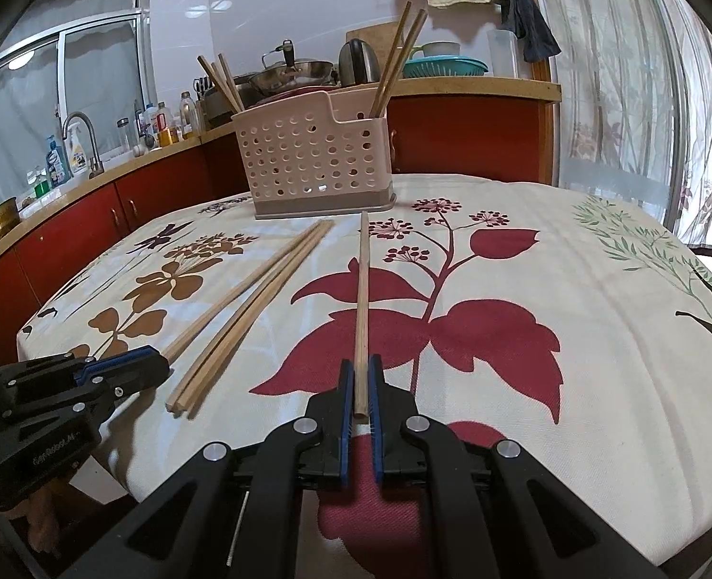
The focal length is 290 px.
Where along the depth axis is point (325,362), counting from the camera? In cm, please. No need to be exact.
14 cm

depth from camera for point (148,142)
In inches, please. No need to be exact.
39 in

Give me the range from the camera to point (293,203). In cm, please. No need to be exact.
34 cm

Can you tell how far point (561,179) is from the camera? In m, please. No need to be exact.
1.00 m

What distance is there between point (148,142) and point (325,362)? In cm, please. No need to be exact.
150 cm

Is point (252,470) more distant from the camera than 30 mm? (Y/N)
Y

